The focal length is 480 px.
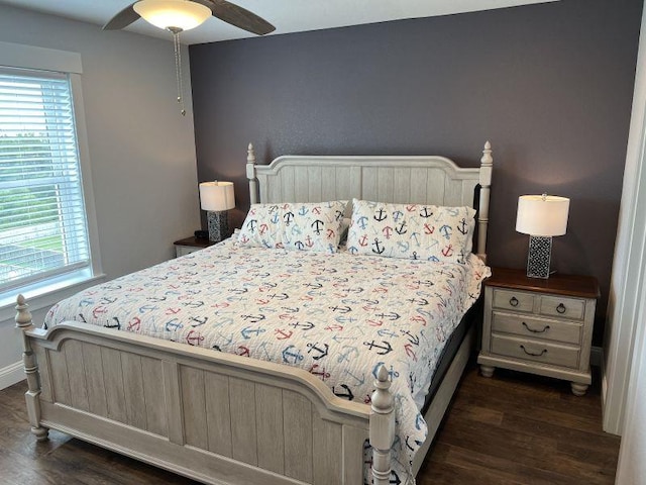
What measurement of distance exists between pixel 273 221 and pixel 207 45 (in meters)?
1.75

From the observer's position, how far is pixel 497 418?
2600 mm

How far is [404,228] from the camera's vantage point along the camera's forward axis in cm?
315

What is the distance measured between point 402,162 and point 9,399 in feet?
9.64

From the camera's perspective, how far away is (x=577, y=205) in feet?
10.1

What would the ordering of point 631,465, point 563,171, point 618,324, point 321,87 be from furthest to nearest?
point 321,87 → point 563,171 → point 618,324 → point 631,465

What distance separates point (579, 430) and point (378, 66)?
2.65 m

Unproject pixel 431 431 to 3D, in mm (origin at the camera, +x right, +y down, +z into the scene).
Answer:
(508, 886, 2236)

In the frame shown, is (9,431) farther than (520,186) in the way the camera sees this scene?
No

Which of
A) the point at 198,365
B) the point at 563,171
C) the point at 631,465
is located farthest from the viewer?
the point at 563,171

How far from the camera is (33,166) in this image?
3.09 meters

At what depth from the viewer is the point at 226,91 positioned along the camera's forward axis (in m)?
4.08

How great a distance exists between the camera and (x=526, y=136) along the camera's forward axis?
315 centimetres

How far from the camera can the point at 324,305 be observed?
2.28 m

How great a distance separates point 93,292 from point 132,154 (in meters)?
1.61

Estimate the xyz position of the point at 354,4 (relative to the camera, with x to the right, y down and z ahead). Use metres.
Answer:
(0.20, -1.48, 2.98)

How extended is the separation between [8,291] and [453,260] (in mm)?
2841

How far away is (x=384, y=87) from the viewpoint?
351cm

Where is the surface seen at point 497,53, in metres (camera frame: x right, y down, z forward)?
(1.14, -1.24, 3.14)

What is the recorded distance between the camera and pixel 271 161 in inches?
159

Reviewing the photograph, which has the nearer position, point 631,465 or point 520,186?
point 631,465

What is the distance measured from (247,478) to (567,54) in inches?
117

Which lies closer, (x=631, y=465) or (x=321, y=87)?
(x=631, y=465)
